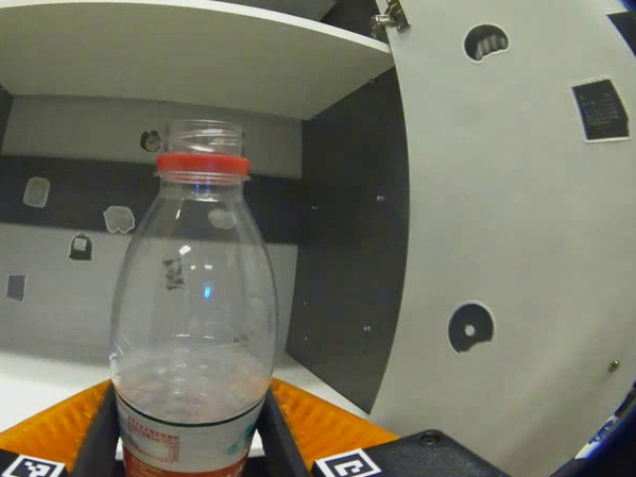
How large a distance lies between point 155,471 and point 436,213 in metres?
0.278

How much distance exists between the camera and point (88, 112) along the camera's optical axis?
378 mm

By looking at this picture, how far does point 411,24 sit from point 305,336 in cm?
47.9

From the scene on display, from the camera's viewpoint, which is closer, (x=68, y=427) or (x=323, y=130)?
(x=68, y=427)

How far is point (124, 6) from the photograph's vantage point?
197 mm

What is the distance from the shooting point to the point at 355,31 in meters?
0.377

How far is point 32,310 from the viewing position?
359 mm

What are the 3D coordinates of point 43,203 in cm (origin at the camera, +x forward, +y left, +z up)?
(35.8, 37.9, 5.3)

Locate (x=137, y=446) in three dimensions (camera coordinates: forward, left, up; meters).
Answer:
(0.087, 0.053, -0.086)

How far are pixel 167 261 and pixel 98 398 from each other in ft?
0.247

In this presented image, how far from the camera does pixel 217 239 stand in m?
0.090

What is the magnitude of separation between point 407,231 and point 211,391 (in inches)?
10.66

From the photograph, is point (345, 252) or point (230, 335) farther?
point (345, 252)

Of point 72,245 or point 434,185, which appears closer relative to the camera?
point 434,185

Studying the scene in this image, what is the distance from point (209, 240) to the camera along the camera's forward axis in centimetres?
8.9

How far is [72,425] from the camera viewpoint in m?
0.075

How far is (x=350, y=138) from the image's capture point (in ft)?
1.395

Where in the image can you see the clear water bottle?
[194,319]
